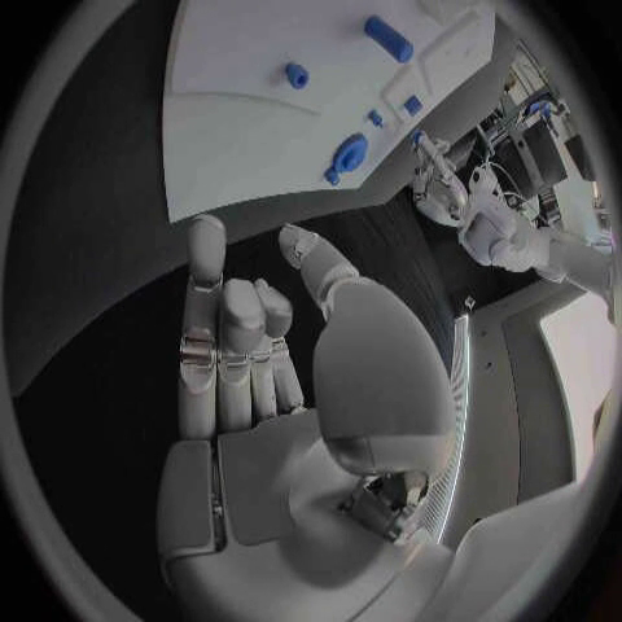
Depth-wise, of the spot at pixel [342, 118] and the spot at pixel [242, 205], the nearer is the spot at pixel [342, 118].
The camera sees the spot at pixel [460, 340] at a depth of two hundred centimetres.
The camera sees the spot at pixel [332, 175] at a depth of twenty-four centimetres.
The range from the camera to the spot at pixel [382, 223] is one hundred fifty-three centimetres.
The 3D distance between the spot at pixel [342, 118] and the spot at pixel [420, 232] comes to two hundred fifty-six centimetres.
